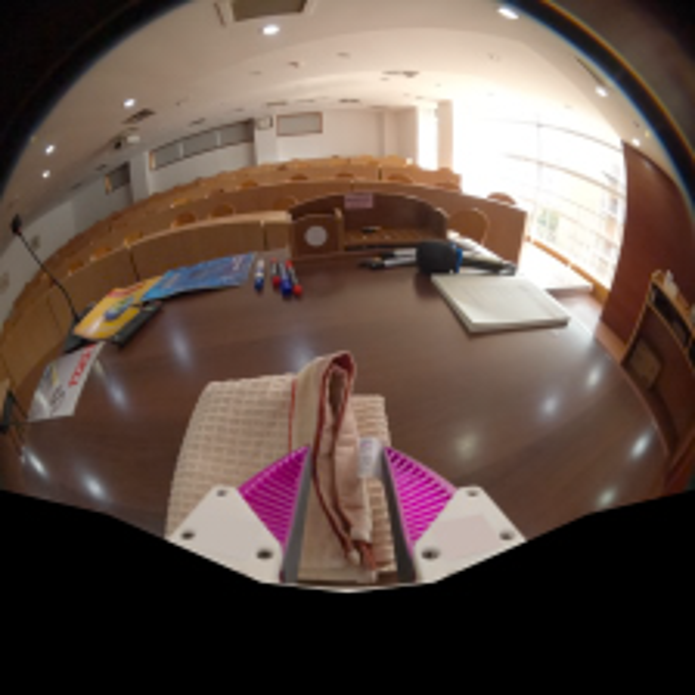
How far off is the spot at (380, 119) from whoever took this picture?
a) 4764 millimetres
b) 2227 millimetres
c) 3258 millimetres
a
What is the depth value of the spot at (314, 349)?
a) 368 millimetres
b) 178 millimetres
a
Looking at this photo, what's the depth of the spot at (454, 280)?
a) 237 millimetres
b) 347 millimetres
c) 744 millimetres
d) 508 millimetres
d
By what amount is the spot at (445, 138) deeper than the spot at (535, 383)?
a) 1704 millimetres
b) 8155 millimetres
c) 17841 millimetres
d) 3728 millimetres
d
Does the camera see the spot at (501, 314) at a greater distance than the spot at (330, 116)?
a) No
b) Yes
a
